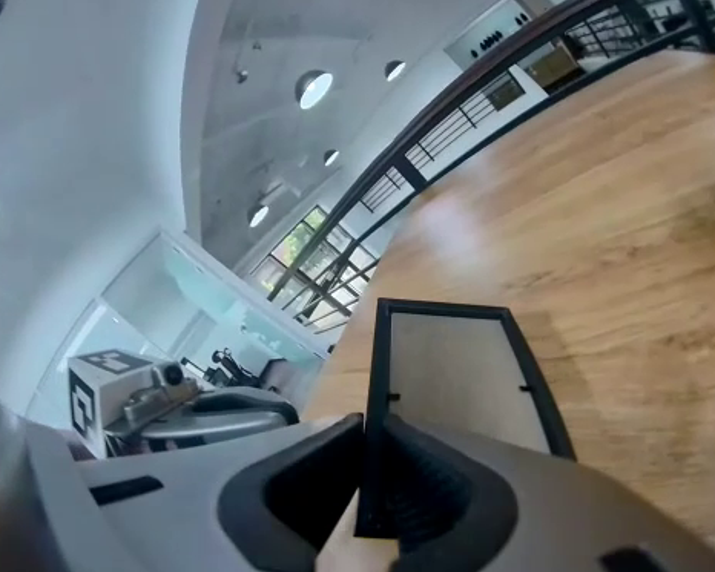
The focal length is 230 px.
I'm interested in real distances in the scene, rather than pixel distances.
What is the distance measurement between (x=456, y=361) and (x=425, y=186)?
95.6cm

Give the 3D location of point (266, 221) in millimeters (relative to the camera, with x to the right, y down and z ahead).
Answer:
(-1928, -1373, 4705)

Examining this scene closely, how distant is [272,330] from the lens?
2.592 metres

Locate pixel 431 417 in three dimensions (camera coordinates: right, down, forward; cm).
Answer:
(4.0, 7.1, 10.9)

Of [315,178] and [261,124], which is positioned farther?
[315,178]

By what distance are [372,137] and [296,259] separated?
528.8 centimetres

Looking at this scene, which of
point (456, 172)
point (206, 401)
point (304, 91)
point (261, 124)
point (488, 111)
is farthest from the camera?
point (488, 111)

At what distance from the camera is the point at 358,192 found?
1.096 m

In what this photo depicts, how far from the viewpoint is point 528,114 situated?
0.535 meters

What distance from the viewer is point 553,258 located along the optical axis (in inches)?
7.88

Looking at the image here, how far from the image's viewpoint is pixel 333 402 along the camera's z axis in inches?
14.09

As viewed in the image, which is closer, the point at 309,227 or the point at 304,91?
the point at 304,91

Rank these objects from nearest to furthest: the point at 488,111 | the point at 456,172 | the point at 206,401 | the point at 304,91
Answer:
the point at 206,401, the point at 456,172, the point at 304,91, the point at 488,111

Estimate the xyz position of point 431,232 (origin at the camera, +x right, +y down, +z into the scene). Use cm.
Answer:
(16.8, -12.4, 50.8)

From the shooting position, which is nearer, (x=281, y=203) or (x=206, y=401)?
(x=206, y=401)

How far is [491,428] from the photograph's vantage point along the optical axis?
0.103m

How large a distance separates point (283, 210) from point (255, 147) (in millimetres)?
1474

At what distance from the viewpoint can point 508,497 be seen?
3.9 cm

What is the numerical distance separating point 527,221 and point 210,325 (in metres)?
4.259

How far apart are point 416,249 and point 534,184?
0.890ft

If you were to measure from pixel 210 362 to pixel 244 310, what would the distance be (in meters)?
1.745

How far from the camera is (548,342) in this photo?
0.505 ft

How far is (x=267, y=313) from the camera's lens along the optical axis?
2.397 metres
